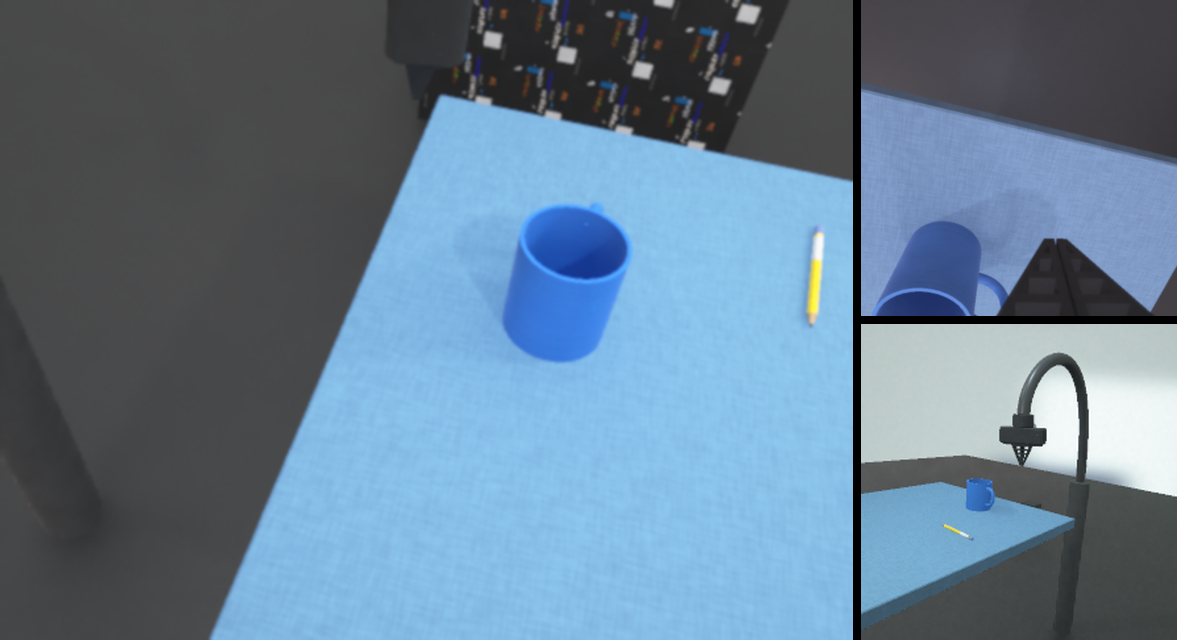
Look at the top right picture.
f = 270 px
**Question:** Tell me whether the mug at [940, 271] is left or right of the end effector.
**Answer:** Looks like left.

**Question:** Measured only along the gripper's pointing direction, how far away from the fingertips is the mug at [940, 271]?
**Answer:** Approximately 6.0 cm.

